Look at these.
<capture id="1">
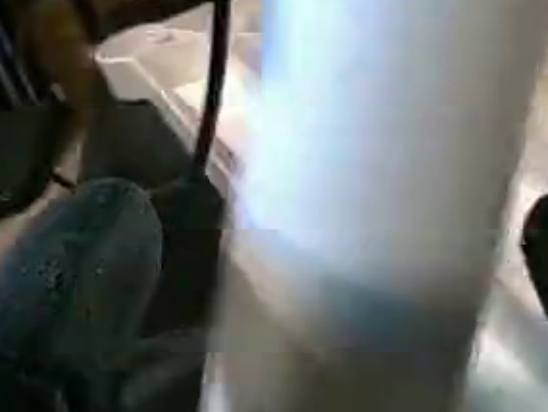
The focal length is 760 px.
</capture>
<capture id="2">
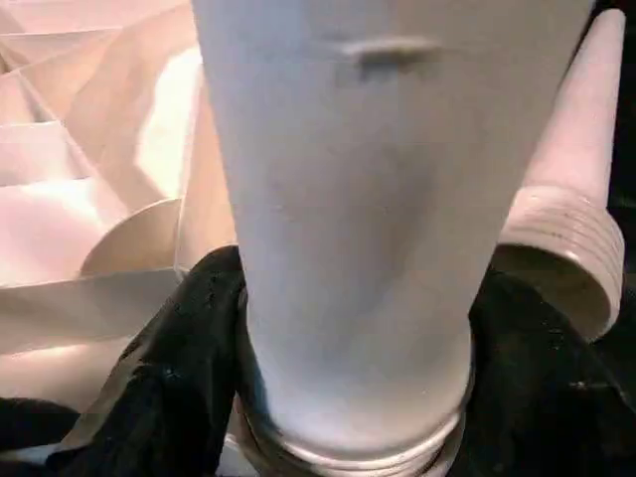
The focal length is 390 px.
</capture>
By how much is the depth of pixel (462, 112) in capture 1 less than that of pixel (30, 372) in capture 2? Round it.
8 cm.

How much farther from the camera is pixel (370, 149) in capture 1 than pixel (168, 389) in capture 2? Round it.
3 cm.

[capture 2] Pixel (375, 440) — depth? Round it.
7 cm.

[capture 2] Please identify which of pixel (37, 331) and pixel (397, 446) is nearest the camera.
Pixel (397, 446).

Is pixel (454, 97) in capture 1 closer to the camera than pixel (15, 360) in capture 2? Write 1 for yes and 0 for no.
1

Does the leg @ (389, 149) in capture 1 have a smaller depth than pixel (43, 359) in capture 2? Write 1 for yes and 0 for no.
1

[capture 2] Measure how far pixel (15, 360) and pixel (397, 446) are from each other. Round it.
18 cm.

